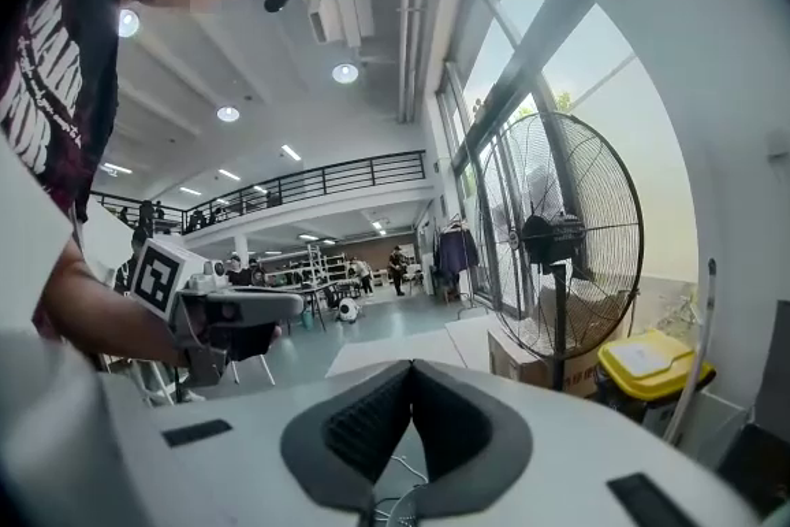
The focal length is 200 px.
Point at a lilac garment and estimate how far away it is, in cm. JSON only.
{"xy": [457, 241], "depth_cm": 321.0}
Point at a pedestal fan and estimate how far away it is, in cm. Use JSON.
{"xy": [566, 219], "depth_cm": 58.4}
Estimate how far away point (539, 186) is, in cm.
168.7
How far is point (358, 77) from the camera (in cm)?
374.9
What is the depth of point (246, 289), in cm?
22.0
